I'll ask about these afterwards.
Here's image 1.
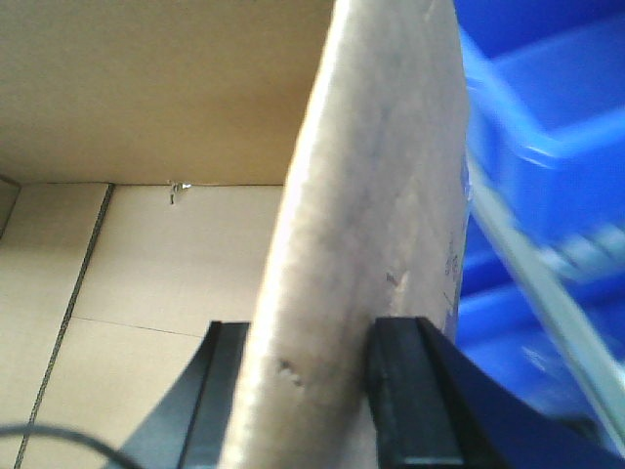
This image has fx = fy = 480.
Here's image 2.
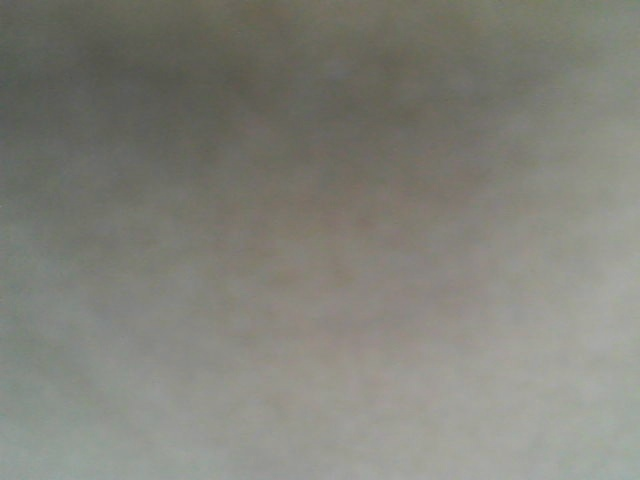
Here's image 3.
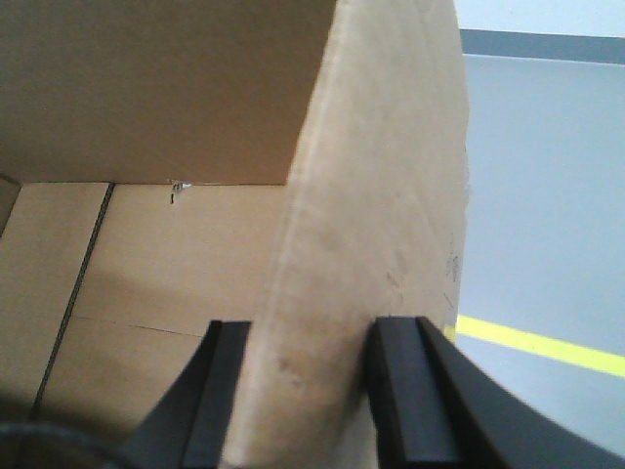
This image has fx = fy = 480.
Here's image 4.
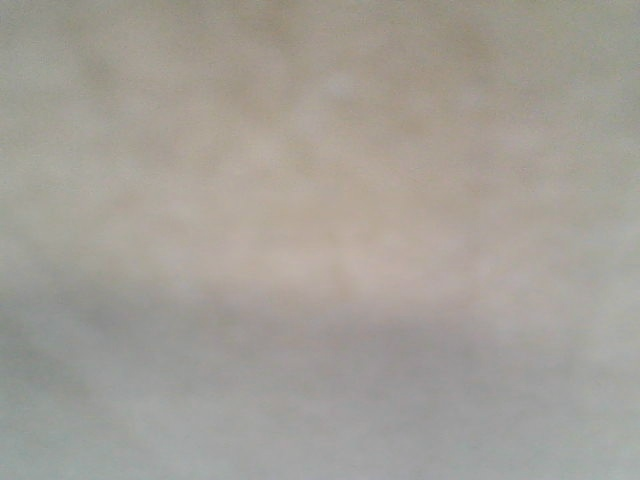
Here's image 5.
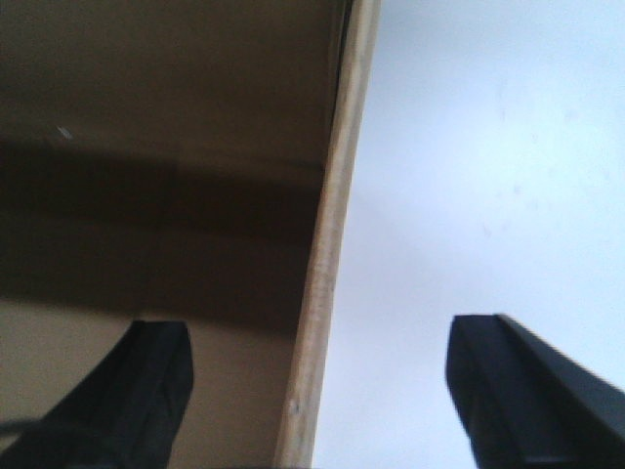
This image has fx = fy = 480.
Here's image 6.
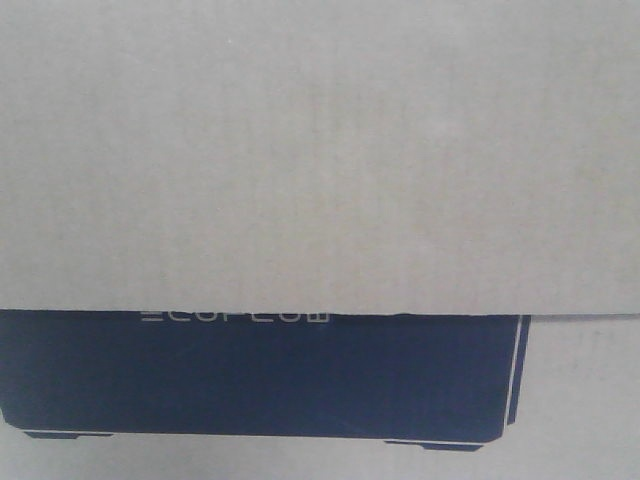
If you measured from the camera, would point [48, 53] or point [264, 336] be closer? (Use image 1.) Point [264, 336], by the look of it.
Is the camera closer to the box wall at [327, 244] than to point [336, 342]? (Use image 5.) Yep.
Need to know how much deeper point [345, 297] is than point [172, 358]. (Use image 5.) Roughly 0.307 meters.
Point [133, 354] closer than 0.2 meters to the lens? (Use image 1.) Nope.
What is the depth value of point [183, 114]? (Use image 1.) I'd say 0.305 meters.
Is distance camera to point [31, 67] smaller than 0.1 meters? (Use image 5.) Nope.
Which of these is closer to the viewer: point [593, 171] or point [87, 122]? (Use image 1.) Point [87, 122] is closer.
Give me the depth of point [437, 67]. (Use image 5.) The depth is 0.480 meters.
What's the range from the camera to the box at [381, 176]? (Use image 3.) Estimated at 0.112 meters.
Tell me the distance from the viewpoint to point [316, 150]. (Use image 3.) Close to 0.088 meters.
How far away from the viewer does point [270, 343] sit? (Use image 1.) About 0.073 meters from the camera.
